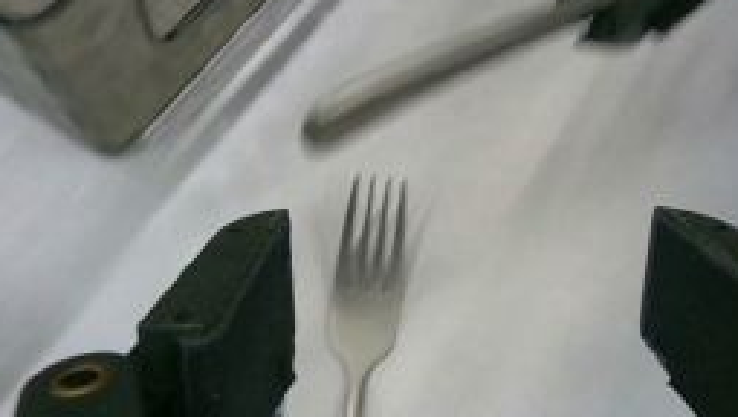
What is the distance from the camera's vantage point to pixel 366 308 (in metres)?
0.22

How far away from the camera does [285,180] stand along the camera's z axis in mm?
236

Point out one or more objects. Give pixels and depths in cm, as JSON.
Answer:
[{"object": "fork", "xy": [366, 308], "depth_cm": 21.9}]

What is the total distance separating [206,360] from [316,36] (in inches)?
8.37

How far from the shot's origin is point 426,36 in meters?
0.27

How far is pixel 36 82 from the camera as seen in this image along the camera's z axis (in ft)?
0.66

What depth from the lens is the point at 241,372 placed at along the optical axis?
78mm

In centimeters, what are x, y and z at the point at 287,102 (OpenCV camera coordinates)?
(-3.1, -4.1, 25.0)

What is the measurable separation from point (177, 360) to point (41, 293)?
6.79 inches

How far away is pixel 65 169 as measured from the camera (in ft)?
0.77

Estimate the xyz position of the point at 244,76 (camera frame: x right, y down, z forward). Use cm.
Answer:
(-4.9, -5.2, 25.3)

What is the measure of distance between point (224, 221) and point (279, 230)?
13.9 cm

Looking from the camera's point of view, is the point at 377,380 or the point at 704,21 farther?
the point at 704,21

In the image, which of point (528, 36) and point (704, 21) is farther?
point (704, 21)

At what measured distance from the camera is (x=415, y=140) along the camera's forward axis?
246 mm

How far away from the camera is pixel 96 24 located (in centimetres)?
18.5

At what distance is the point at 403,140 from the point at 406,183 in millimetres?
19
